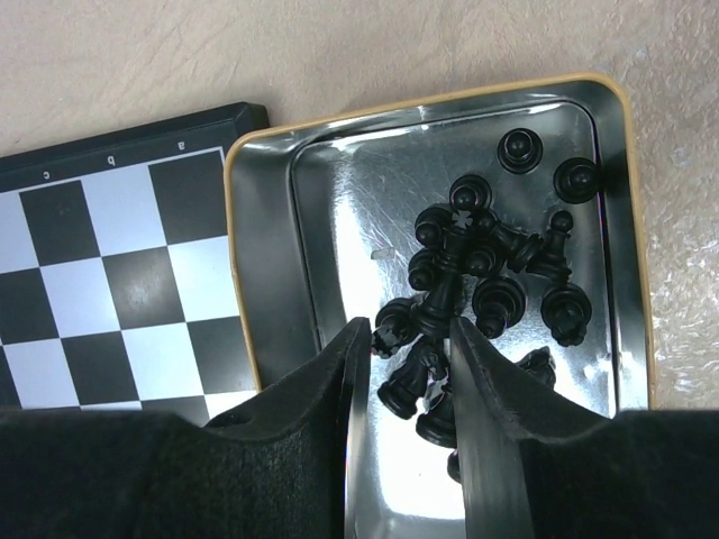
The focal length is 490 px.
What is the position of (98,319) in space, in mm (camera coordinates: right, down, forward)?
(-108, 21, 216)

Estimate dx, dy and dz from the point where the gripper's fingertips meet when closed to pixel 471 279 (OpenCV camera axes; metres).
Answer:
(0.026, -0.014, 0.027)

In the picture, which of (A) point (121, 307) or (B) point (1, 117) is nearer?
(A) point (121, 307)

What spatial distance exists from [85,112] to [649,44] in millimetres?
222

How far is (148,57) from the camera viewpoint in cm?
20.7

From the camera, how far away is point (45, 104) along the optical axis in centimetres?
22.5

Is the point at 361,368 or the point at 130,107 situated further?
the point at 130,107

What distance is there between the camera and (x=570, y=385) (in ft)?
0.569

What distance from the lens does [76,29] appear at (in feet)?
0.704

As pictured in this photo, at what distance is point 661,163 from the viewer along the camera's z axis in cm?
15.6

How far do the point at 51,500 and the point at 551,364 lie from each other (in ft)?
0.549

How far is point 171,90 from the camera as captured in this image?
0.678 ft

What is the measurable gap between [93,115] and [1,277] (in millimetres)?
81

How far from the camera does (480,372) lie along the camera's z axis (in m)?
0.095

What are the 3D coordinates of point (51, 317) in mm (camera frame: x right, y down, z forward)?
(-131, 21, 223)

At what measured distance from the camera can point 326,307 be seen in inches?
7.86

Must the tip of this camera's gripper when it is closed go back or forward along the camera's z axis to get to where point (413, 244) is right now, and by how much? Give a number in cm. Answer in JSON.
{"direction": "forward", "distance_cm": 3.6}

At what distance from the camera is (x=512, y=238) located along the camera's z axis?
0.163 metres

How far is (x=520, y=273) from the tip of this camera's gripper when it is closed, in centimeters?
5.2

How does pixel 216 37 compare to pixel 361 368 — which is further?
pixel 216 37

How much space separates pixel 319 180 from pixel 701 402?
0.166 metres

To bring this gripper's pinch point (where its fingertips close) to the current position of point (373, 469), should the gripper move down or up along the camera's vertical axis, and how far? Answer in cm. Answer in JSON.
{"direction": "down", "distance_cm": 6.8}

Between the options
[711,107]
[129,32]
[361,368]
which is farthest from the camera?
[129,32]

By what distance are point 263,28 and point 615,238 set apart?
0.494ft

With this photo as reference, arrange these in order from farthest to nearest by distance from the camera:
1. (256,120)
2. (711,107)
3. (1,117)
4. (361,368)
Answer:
(1,117) > (256,120) > (711,107) > (361,368)

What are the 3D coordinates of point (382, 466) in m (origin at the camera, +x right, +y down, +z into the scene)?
(0.010, 0.084, 0.206)

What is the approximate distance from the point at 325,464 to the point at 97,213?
17.4 cm
